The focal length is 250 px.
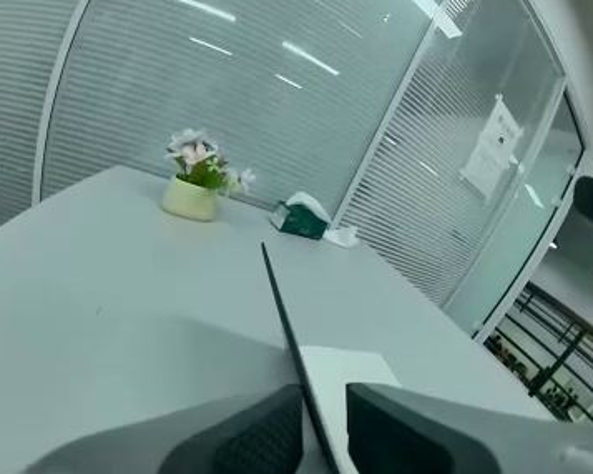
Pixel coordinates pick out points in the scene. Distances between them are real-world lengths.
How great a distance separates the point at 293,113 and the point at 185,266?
630 millimetres

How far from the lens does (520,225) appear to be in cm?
134.3

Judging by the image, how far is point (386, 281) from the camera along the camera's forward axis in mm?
670

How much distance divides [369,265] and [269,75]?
0.668 meters

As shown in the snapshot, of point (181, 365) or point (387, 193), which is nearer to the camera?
point (181, 365)

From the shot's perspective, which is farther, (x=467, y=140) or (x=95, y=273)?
(x=467, y=140)

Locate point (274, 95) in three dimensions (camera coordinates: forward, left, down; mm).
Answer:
(743, 72, -447)

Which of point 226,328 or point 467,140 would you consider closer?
point 226,328

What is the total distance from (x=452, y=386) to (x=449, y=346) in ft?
0.469

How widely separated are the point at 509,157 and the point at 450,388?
1.358 meters

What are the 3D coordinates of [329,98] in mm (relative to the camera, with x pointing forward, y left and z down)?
(786, -106, -466)

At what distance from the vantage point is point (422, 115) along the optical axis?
2.868 feet

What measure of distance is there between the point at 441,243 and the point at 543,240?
127.1 centimetres

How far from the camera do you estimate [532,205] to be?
1.296 metres

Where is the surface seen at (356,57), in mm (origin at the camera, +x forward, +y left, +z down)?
(742, -192, -611)

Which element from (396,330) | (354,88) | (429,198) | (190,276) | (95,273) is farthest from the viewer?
(429,198)

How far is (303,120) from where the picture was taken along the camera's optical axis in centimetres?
79.7

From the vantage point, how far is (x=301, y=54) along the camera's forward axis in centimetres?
70.4

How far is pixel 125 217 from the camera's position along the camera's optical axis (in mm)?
425

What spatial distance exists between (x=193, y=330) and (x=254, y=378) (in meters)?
0.088

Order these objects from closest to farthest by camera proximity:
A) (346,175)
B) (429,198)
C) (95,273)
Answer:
(95,273)
(346,175)
(429,198)

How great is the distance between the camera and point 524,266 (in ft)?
5.154

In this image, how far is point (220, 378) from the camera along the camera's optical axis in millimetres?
213
